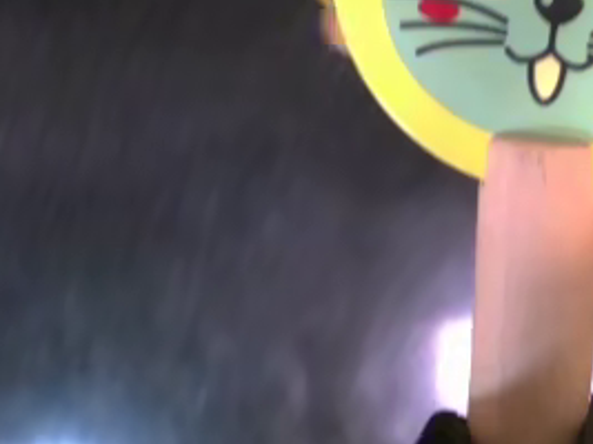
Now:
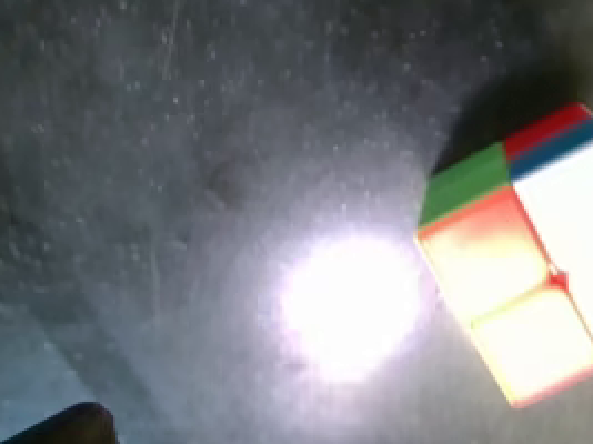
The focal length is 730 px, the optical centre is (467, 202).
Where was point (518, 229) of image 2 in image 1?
out of view
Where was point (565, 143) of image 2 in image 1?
out of view
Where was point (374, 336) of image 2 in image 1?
out of view
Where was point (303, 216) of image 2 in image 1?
out of view
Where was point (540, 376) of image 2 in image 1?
out of view
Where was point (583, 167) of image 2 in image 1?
out of view
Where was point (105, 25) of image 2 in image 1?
out of view
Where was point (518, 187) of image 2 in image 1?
out of view
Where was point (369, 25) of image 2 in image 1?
out of view
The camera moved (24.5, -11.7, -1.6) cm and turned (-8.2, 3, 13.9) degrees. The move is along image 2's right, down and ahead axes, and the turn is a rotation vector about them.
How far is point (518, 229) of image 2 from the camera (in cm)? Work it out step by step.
Match in image 1: out of view, so can't triangulate
Estimated depth ~ 16.5 cm
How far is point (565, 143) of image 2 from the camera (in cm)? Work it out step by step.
Match in image 1: out of view, so can't triangulate
Estimated depth ~ 17.0 cm
